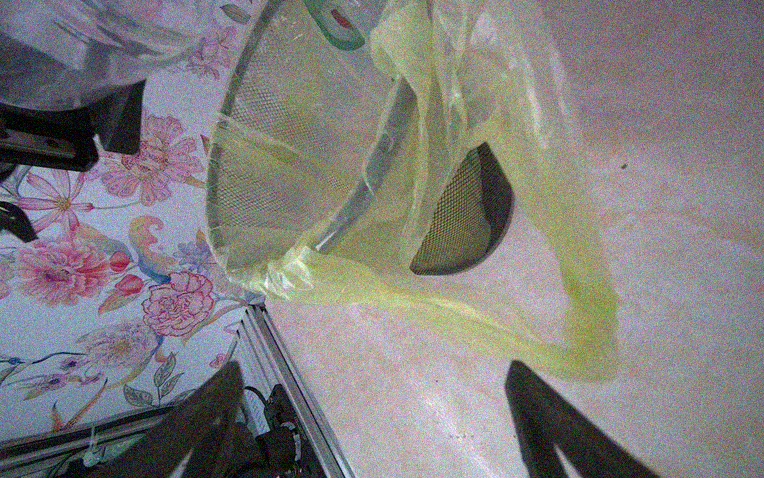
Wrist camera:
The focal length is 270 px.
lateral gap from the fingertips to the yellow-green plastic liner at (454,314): right: 4 centimeters
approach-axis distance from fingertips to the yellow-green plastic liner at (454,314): 4 centimeters
